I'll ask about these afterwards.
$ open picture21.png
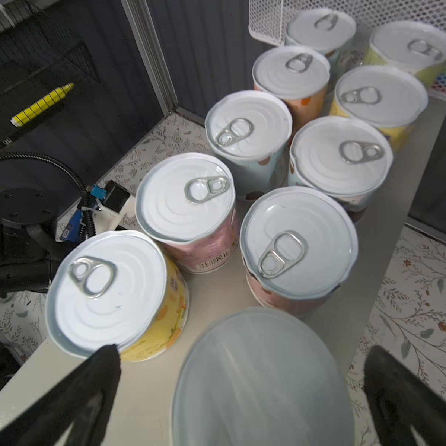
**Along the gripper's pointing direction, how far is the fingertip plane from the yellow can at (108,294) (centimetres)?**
5.8cm

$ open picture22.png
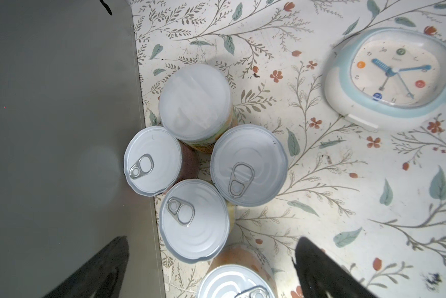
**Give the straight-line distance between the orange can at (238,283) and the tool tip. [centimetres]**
8.7cm

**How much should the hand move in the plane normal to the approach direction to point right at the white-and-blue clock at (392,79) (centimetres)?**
right by 19.0cm, up by 6.8cm

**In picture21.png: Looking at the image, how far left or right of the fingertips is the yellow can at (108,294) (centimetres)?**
left by 8.1cm

